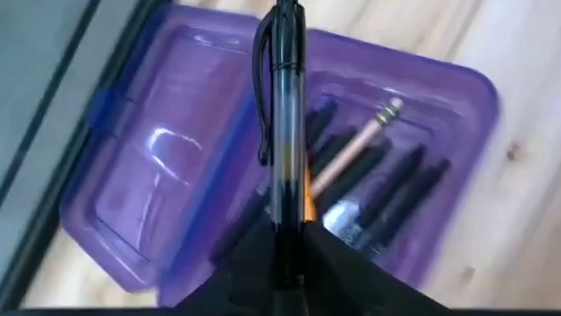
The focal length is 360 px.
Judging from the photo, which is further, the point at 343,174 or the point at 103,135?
the point at 103,135

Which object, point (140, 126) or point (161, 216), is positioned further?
point (140, 126)

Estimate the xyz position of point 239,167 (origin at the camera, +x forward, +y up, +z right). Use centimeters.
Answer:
(25.0, -0.7, -2.9)

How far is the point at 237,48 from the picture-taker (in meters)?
0.285

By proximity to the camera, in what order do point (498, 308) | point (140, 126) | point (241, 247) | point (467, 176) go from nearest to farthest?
point (241, 247)
point (498, 308)
point (467, 176)
point (140, 126)

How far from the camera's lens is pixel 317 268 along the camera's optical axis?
0.089m

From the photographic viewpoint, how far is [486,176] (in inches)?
8.33

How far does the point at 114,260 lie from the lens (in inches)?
10.47

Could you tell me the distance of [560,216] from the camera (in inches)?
7.69

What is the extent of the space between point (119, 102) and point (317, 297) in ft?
0.937

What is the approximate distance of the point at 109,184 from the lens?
308mm

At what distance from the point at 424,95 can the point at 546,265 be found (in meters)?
0.111

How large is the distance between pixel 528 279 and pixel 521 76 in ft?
0.374

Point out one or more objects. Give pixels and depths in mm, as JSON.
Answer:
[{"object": "black pen", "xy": [284, 118], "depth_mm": 99}]

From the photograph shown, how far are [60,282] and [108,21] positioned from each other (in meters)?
0.244

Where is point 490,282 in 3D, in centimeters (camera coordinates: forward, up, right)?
(19.9, -6.8, 11.4)

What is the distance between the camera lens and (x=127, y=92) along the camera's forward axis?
1.049 ft

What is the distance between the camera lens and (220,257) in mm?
246
